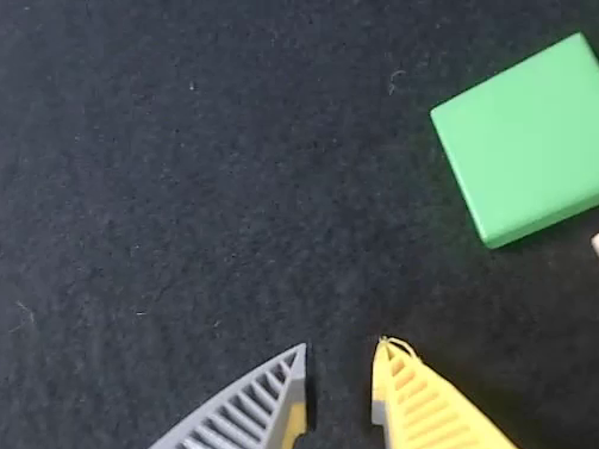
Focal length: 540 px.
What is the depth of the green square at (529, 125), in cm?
12.2
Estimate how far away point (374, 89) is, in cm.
14.7
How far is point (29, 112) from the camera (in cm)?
22.2
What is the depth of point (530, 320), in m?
0.116
